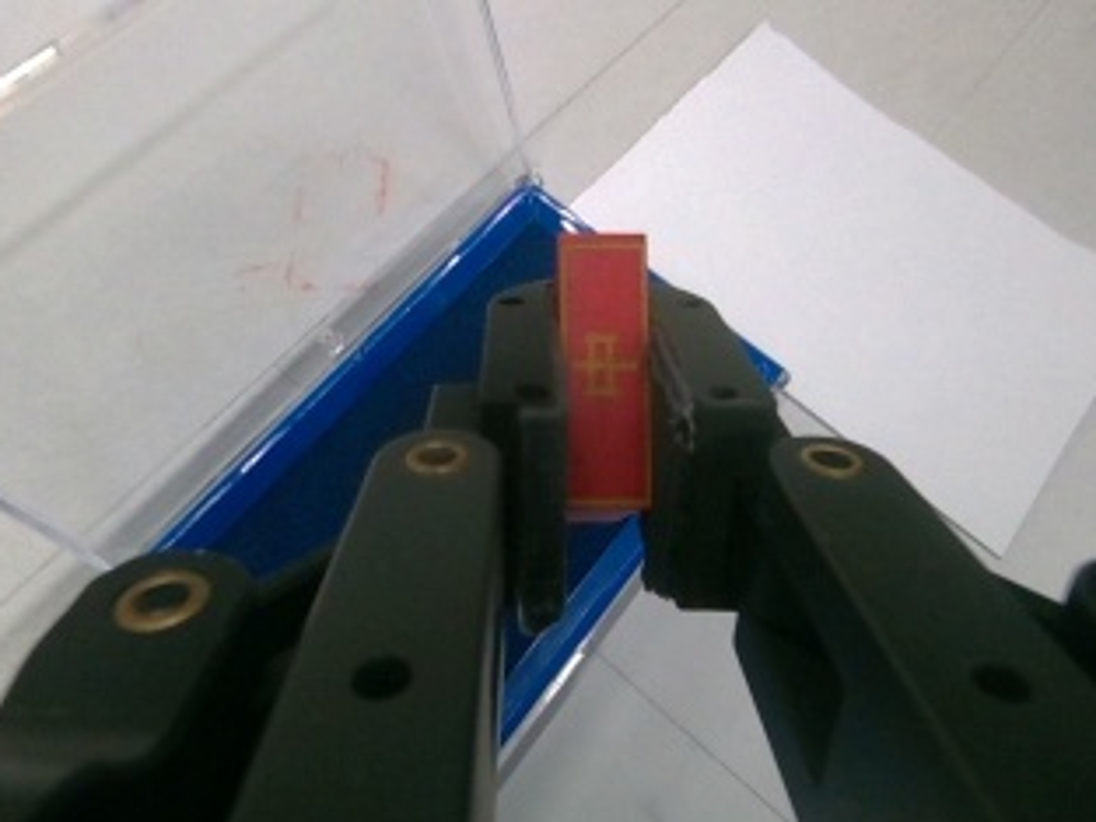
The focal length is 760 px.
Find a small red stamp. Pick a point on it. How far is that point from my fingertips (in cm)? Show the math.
Where the fingertips would meet: pixel (572, 386), depth ≈ 10.8 cm
Small red stamp: pixel (604, 372), depth ≈ 10.4 cm
Forward = object depth − fingertip depth = 10.4 − 10.8 = -0.4 cm
Right of the fingertips ≈ 0.4 cm
Down from the fingertips ≈ -0.2 cm
Straight-line distance = √(forward² + right² + down²) = √((-0.4)² + 0.4² + (-0.2)²) = 0.6 cm
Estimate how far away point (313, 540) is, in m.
0.164
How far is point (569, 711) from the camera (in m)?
0.171
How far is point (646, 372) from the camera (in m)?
0.104
